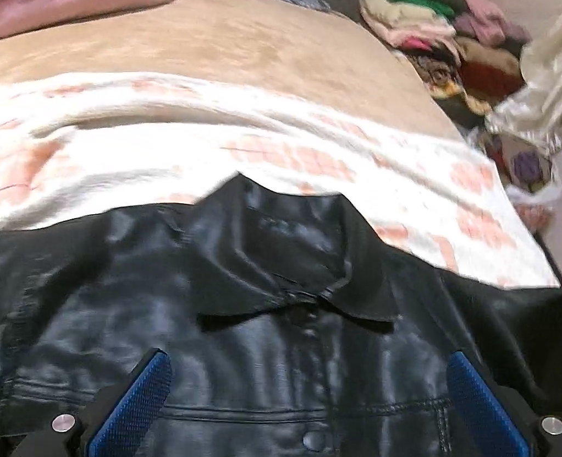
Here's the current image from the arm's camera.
Question: Where along the depth axis is the tan bed at (154, 53), counting from the camera in centimeters?
Answer: 55.5

Question: How far is the black leather jacket at (286, 406) from me, looking through this camera in centimeters?
Answer: 22.1

Question: Given the point at (341, 232) and the point at (533, 108), return the one closer to the camera.
Answer: point at (341, 232)

Question: Is it the point at (236, 81) or the point at (25, 273) that's farther from the camera?
Answer: point at (236, 81)

Question: Looking at this photo, is the point at (474, 262) or the point at (373, 245) farther from where the picture was taken?
Answer: point at (474, 262)

Question: The point at (440, 245) — depth in centimeters?
Answer: 41.4

Question: What is the direct line distance between the point at (341, 232) and the tan bed at (154, 53) in centimeters?
Answer: 50.5

Question: For the log: distance between the point at (25, 273) and the black leather jacket at (286, 406) in centimeters?
Answer: 21.5

